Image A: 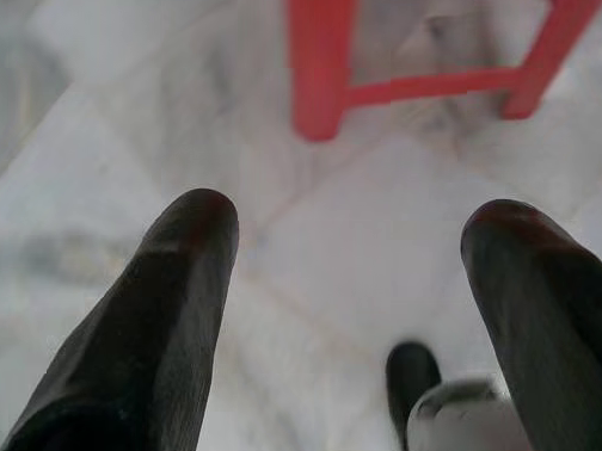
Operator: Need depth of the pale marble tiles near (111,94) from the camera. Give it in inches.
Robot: around 29.4 in
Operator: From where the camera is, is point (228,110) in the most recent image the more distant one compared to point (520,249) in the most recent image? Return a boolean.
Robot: true
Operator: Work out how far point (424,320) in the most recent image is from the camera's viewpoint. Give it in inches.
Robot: around 25.2 in
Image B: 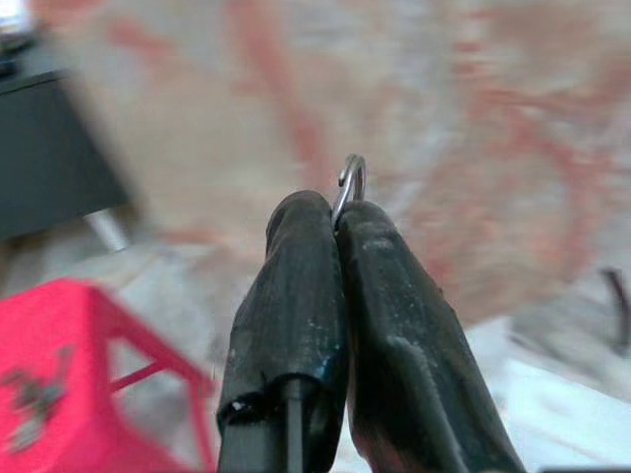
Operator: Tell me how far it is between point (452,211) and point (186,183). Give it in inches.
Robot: around 12.2 in
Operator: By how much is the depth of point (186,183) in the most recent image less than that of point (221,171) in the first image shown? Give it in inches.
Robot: 13.8 in
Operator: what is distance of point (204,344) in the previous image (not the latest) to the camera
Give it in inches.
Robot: around 3.1 in
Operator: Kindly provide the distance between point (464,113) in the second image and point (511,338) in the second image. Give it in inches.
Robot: around 23.9 in
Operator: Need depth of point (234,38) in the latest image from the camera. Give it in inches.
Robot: around 11.5 in
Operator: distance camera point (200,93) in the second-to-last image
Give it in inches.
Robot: around 28.6 in
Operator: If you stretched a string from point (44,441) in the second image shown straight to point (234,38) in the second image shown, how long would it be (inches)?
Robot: around 16.7 in
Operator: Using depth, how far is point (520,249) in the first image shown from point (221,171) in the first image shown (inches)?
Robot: around 24.9 in
